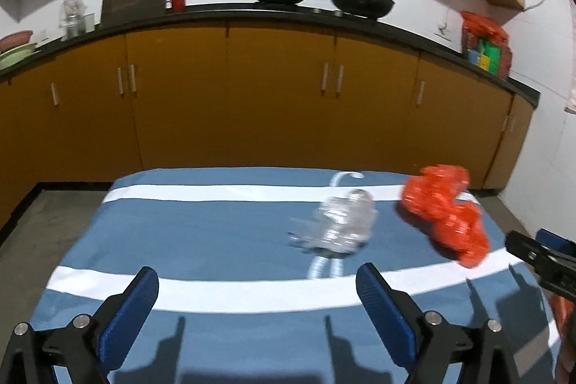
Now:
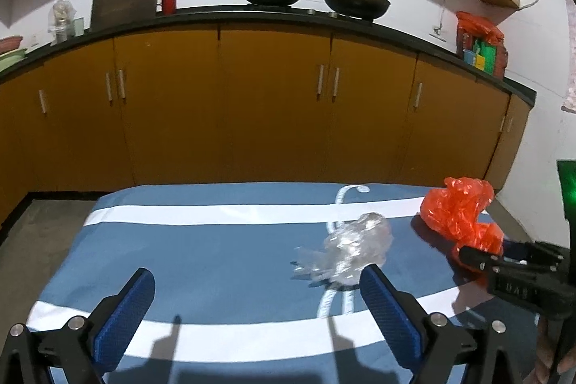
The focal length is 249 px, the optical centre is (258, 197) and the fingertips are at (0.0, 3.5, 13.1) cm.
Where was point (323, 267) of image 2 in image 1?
[314, 236]
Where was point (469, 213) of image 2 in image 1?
[446, 194]
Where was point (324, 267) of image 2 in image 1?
[315, 235]
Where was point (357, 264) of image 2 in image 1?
[345, 233]
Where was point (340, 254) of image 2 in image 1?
[329, 223]
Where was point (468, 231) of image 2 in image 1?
[446, 211]
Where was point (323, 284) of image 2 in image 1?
[314, 251]
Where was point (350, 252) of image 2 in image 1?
[338, 221]
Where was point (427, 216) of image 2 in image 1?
[404, 199]
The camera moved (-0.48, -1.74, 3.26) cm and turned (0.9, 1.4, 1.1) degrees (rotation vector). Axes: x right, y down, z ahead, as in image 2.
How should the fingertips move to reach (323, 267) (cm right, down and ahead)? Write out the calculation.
Same point in image 1: (314, 236)
Lens distortion: too large to triangulate
Depth ≈ 19.0 cm
Right of the camera ≈ 5.2 cm
Down from the camera ≈ 5.7 cm
Offset = (right, down, depth) − fingertips = (5.2, 5.7, 19.0) − (0.0, 3.5, 13.1) = (5.2, 2.2, 5.9) cm
Is that point where the fingertips would close? no
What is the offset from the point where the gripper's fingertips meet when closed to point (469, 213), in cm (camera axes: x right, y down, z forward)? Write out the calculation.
Same point in image 1: (446, 194)
Lens distortion: too large to triangulate
Depth ≈ 17.7 cm
Right of the camera ≈ 20.6 cm
Down from the camera ≈ 1.6 cm
Offset = (right, down, depth) − fingertips = (20.6, 1.6, 17.7) − (0.0, 3.5, 13.1) = (20.6, -1.9, 4.6) cm
Is that point where the fingertips would close? no
